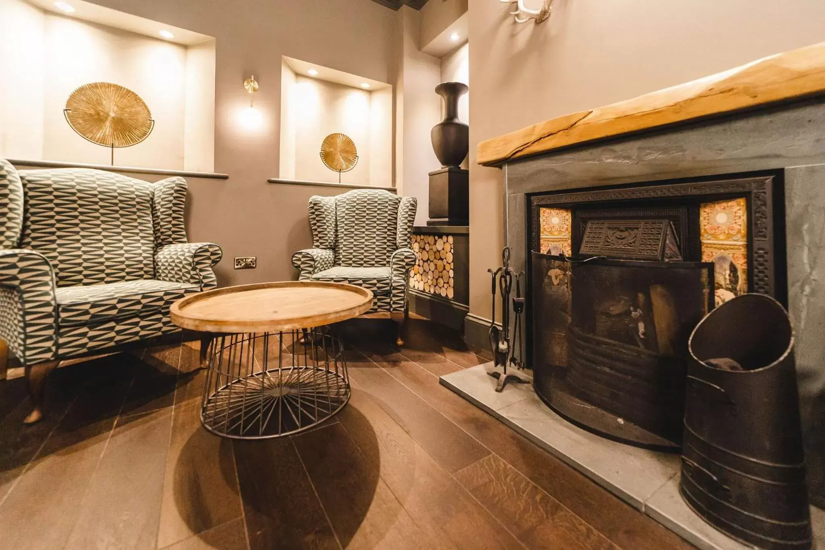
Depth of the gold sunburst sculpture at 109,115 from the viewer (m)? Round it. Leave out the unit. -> 2.6
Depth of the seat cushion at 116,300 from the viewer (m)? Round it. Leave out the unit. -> 1.7
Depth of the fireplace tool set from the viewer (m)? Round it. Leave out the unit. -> 1.9
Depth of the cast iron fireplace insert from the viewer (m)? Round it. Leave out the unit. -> 1.4
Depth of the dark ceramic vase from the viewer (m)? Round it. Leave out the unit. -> 2.8
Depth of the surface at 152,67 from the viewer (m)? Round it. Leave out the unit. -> 2.8
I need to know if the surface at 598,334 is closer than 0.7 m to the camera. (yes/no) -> no
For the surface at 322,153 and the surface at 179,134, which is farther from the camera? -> surface at 322,153
